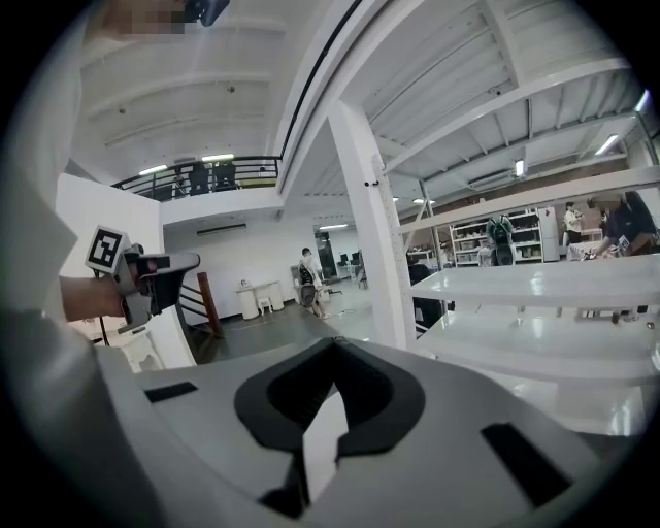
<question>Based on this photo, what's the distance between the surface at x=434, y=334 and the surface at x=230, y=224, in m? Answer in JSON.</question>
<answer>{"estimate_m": 4.610}</answer>
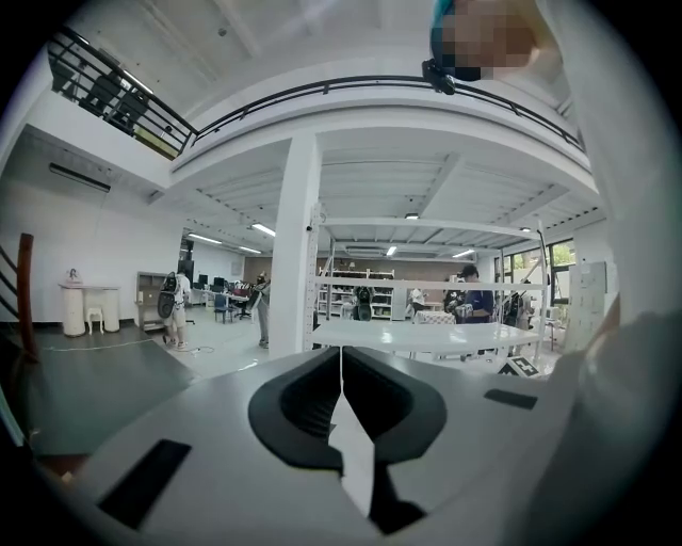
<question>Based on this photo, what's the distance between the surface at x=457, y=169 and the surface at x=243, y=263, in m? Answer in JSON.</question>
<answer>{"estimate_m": 5.390}</answer>
